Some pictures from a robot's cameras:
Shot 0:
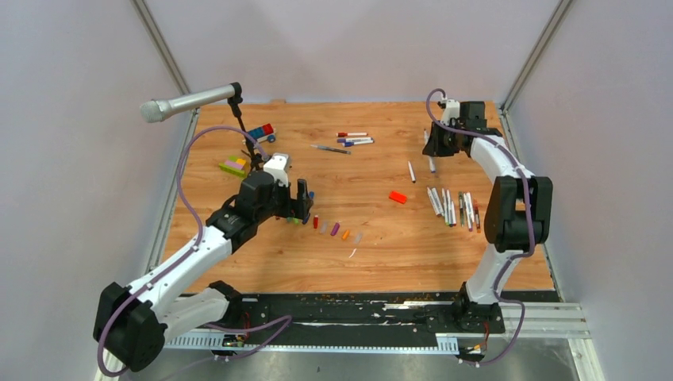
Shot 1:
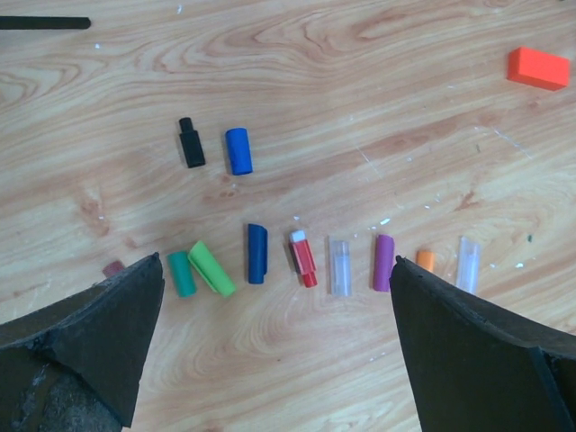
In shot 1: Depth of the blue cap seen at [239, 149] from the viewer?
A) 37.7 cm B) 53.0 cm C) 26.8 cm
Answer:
C)
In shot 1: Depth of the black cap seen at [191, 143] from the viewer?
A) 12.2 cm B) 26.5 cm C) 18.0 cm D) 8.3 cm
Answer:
B)
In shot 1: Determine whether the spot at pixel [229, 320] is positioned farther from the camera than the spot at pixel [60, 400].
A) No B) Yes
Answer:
B)
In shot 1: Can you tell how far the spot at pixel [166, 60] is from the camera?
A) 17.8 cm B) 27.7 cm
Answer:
B)
